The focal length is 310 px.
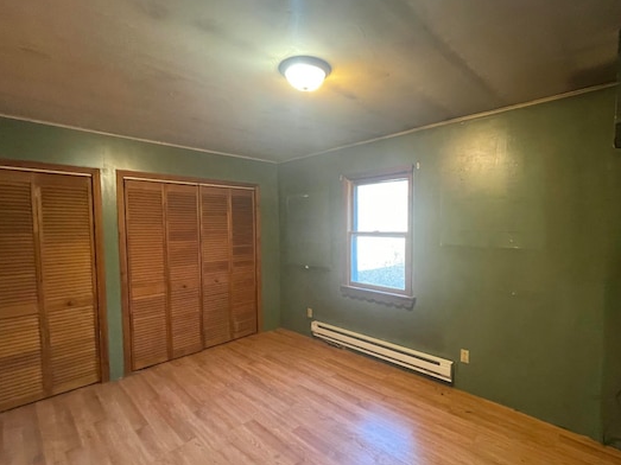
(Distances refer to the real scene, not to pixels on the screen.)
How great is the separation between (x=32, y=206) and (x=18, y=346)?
3.67 ft

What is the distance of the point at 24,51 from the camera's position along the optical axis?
5.48 ft

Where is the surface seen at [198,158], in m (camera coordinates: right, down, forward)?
(-1.22, -0.82, 3.63)

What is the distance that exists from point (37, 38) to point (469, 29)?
1.93 m

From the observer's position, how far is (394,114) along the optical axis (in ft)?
8.06

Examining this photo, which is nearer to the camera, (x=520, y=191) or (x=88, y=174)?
(x=520, y=191)

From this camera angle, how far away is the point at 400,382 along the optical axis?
2.72 meters

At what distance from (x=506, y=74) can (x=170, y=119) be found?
2.43 meters

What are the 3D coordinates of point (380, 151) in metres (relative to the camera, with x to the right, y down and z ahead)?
(0.72, -0.82, 3.12)

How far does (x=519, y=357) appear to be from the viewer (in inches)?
85.6

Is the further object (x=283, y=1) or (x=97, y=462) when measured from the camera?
(x=97, y=462)

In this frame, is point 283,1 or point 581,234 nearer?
point 283,1

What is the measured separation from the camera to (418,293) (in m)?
2.80

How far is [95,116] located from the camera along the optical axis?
2.63 m

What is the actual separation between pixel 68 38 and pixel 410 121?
222 cm

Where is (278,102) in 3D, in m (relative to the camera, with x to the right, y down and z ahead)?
(-0.21, -0.91, 2.24)

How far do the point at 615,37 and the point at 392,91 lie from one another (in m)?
1.10

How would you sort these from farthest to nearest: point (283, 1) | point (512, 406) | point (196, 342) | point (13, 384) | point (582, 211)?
1. point (196, 342)
2. point (13, 384)
3. point (512, 406)
4. point (582, 211)
5. point (283, 1)

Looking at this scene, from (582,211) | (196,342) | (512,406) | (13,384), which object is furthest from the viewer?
(196,342)

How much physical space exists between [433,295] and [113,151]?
324 cm

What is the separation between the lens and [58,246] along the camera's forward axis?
111 inches

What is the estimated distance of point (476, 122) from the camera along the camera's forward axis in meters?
2.39

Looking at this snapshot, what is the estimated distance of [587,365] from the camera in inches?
73.3
